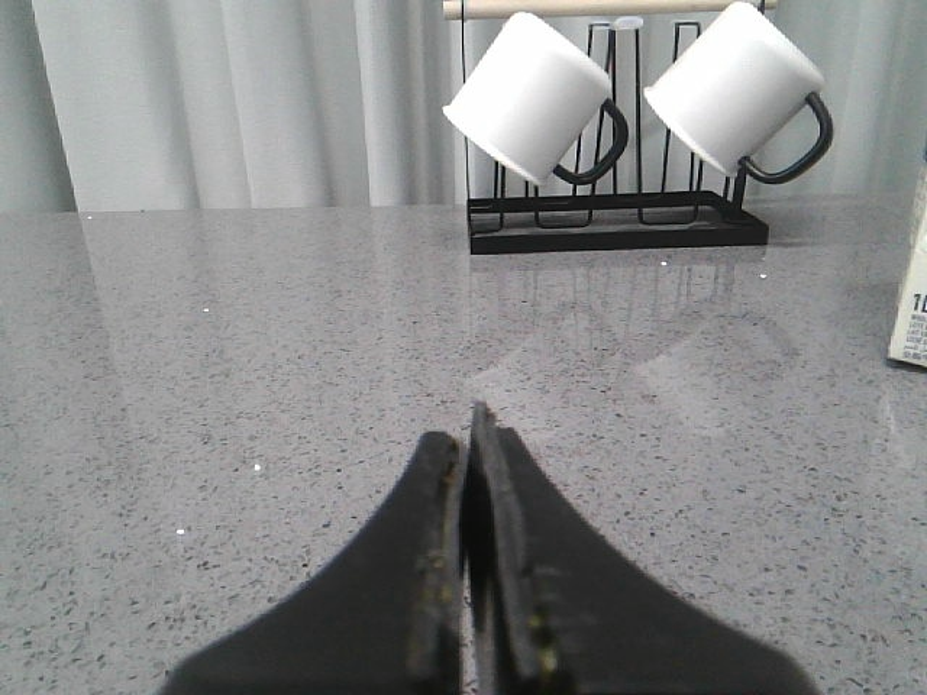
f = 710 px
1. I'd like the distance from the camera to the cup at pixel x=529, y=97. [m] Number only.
0.476
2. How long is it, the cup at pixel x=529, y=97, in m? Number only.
0.124
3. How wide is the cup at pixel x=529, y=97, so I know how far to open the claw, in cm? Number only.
8.7
